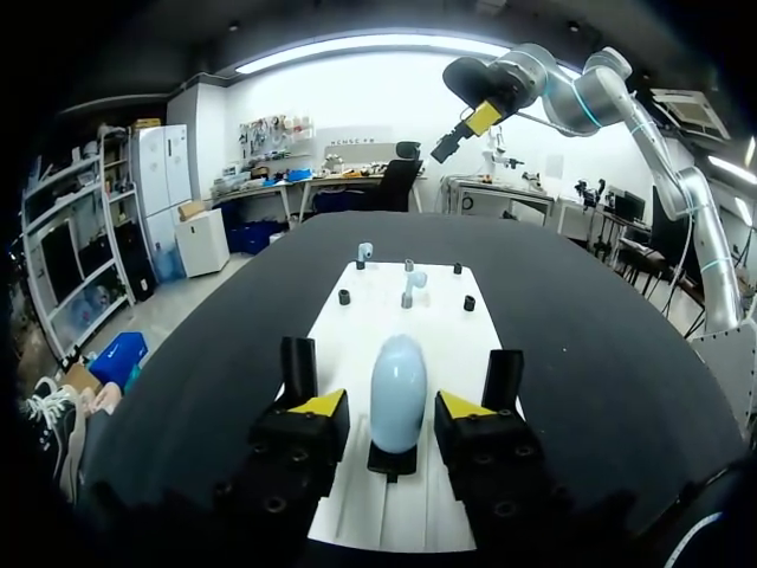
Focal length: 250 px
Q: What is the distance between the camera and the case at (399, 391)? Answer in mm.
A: 95 millimeters.
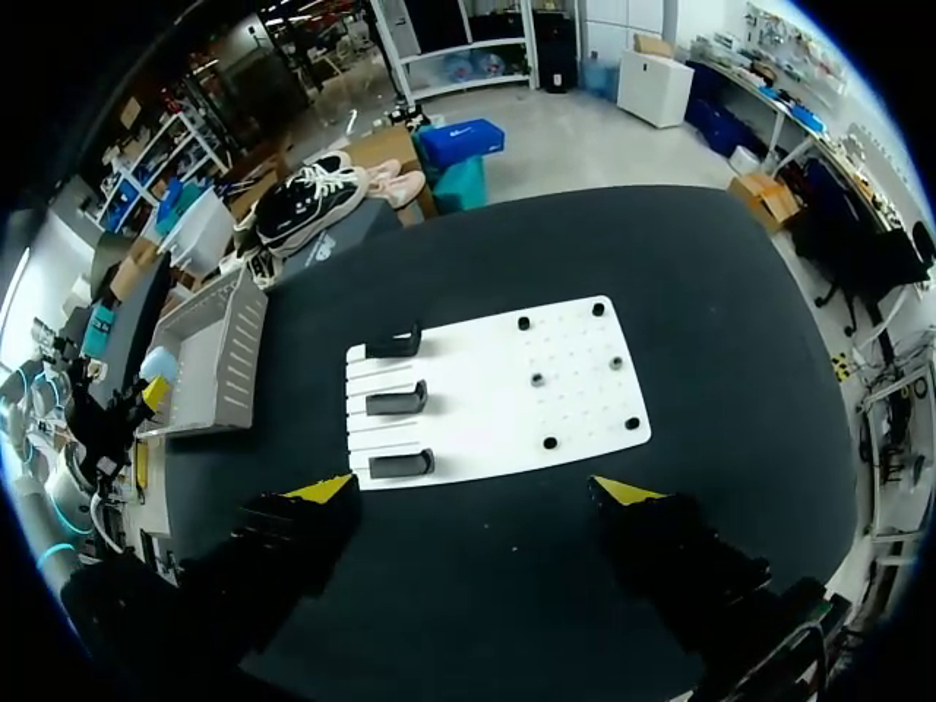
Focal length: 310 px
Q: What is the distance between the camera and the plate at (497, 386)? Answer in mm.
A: 293 millimeters.
